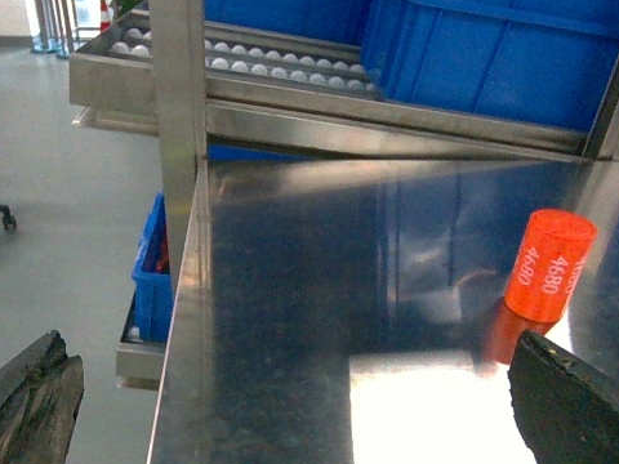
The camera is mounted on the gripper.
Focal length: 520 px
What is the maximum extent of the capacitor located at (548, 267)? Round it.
9 centimeters end to end.

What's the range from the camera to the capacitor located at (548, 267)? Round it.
About 40 centimeters from the camera.

